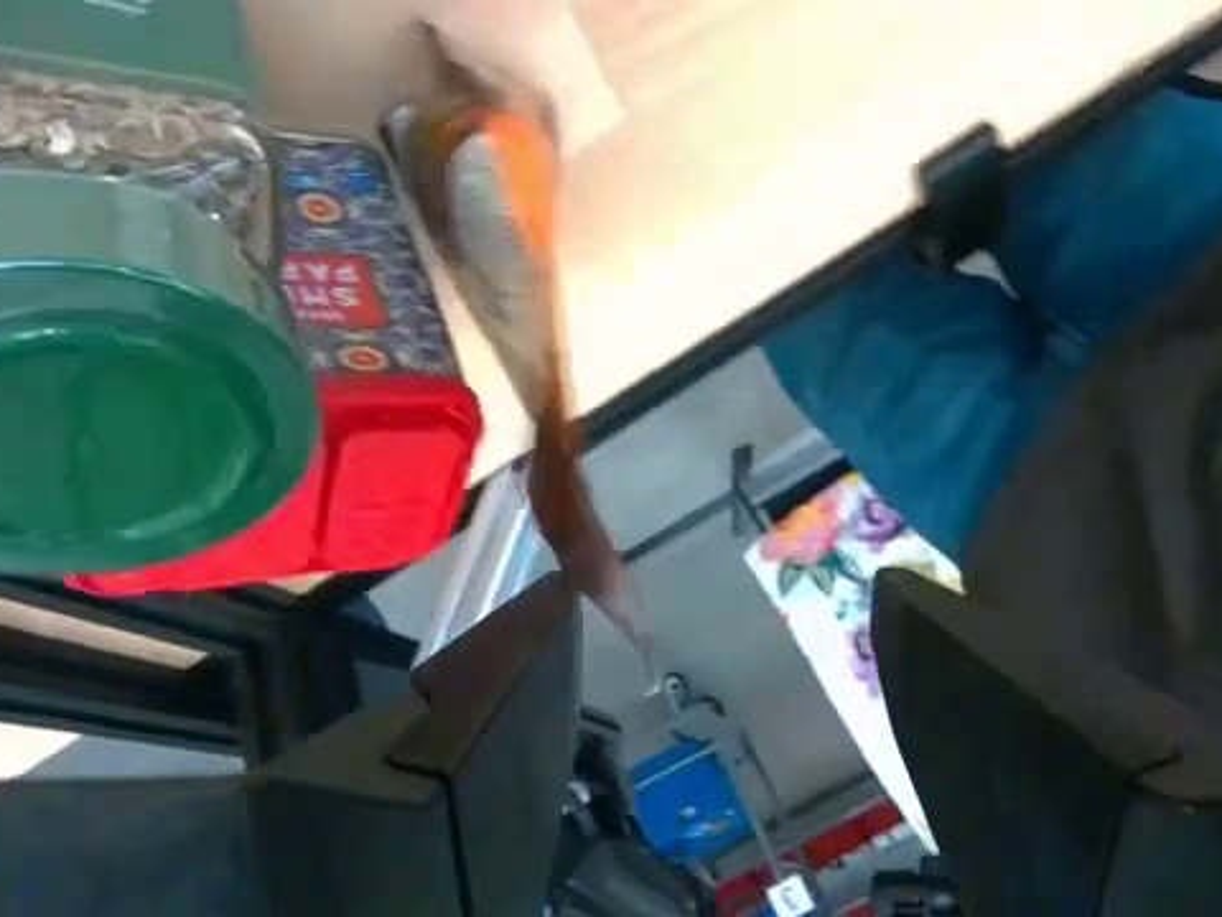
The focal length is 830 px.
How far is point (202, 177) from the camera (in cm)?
9.2
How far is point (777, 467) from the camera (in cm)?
205.7
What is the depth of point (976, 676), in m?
0.077
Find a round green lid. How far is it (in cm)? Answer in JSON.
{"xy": [70, 403], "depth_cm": 7.9}
